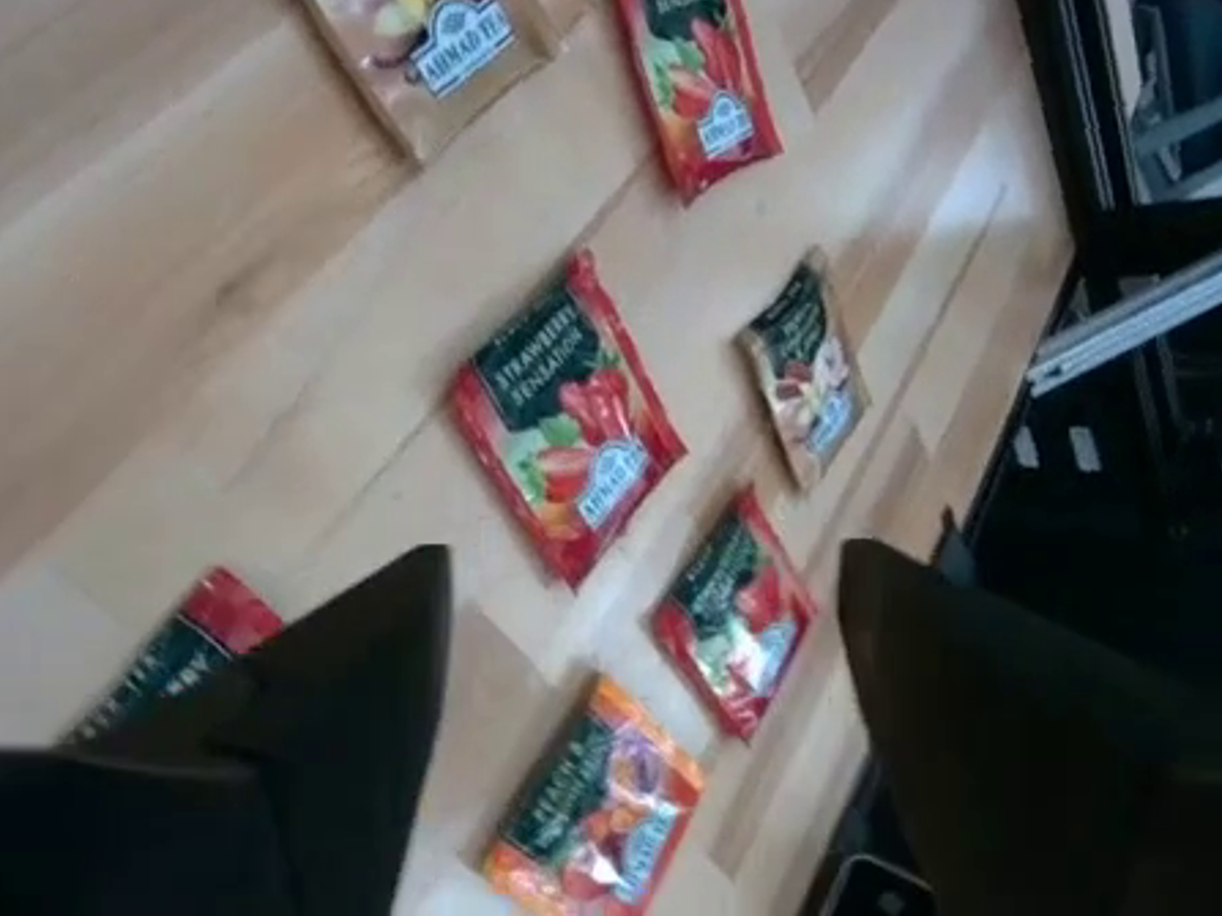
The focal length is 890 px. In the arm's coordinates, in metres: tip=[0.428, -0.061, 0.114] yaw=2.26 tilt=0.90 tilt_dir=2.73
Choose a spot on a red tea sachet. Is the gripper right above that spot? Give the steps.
Red tea sachet: pixel (556, 406)
Going straight down, the gripper lands at: (222, 529)
Offset right in the image ≈ 0.091 m
Offset up in the image ≈ 0.029 m
Image right, in the arm's axes = (cos(yaw), sin(yaw)) = (cos(2.26), sin(2.26)) = (-0.636, 0.772)
Image up, in the arm's axes = (-sin(yaw), cos(yaw)) = (-0.772, -0.636)
Move = offset right × image right + offset up × image up = 0.091 × (-0.636, 0.772) + 0.029 × (-0.772, -0.636) = (-0.080, 0.052) m
Goal = tip + move = (0.428, -0.061) + (-0.080, 0.052) = (0.348, -0.009) m
Distance to move = √((-0.080)² + 0.052²) = 0.095 m
Lined up (within 0.02 m)? 0.095 ≥ 0.02, so no
